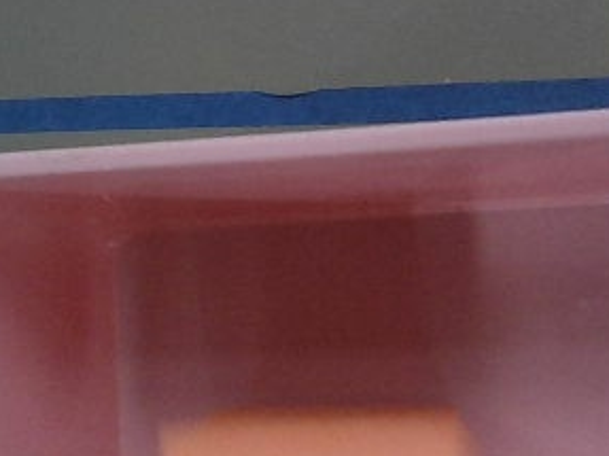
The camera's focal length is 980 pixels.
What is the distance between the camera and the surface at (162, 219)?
Close to 0.263 m.
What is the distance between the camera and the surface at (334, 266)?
Close to 0.262 m.
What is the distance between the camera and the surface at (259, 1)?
Close to 0.271 m.
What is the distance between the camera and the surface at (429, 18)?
Close to 0.262 m.
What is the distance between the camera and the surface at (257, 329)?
Close to 0.265 m.
